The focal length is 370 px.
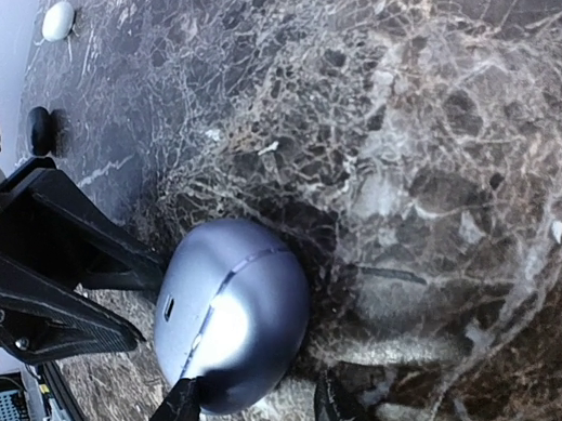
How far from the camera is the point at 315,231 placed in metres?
0.101

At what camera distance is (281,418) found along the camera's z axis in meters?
0.109

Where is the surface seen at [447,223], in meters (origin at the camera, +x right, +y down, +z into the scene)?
(0.037, 0.003, 0.076)

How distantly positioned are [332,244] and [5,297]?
0.385ft

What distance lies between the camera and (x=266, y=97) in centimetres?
11.3

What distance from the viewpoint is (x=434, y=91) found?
77 mm

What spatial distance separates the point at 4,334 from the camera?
12.5 centimetres

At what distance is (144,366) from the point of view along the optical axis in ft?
0.574

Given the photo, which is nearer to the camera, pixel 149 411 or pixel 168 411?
pixel 168 411

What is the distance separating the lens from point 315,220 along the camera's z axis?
101 millimetres

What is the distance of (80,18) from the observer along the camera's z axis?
270 mm

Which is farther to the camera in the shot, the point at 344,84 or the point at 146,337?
the point at 146,337

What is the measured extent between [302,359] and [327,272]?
0.094ft

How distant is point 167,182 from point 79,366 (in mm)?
221

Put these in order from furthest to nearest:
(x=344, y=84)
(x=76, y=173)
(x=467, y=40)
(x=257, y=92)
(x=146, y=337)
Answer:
(x=76, y=173) > (x=146, y=337) > (x=257, y=92) > (x=344, y=84) > (x=467, y=40)

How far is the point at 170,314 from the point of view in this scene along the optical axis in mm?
100

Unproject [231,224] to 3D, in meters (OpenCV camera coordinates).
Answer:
(-0.013, 0.004, 0.099)

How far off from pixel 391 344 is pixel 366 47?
2.96 inches

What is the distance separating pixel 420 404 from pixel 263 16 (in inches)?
4.88

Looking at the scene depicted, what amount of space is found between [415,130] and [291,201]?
0.135ft

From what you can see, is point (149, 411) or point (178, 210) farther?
point (149, 411)

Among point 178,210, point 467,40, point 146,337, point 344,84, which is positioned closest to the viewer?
point 467,40

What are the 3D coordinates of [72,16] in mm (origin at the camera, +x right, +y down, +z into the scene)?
(-197, -186, 282)
